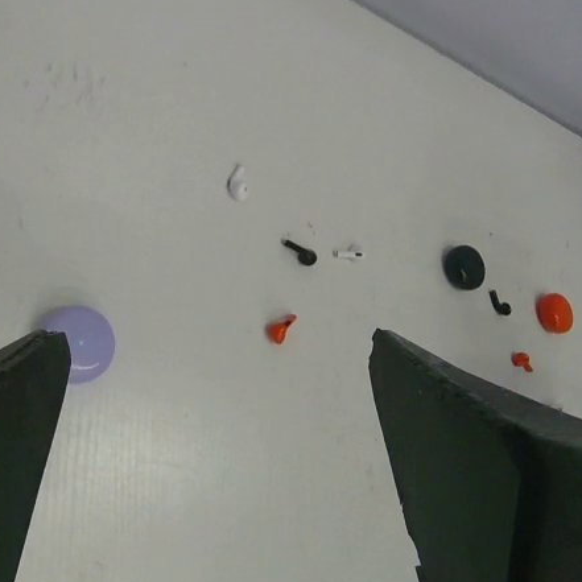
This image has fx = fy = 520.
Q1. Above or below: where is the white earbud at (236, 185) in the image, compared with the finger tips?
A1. above

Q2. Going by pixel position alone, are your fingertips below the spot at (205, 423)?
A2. no

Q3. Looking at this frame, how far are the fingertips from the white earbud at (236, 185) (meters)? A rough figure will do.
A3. 0.29

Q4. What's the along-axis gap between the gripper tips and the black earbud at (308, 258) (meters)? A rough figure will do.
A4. 0.22

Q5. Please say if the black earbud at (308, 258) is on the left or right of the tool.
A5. right

